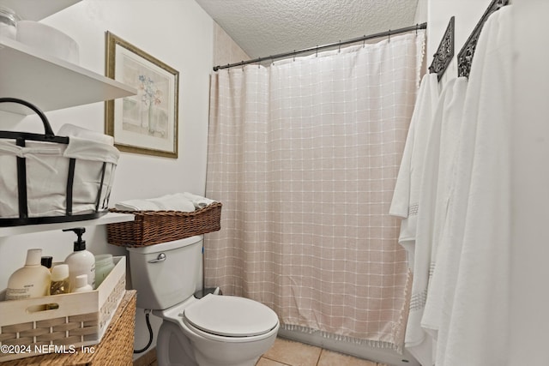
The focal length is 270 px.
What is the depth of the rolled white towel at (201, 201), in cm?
156.9
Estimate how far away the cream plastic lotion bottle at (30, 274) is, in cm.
68.3
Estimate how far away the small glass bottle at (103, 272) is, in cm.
92.8
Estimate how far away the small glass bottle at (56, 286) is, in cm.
72.9
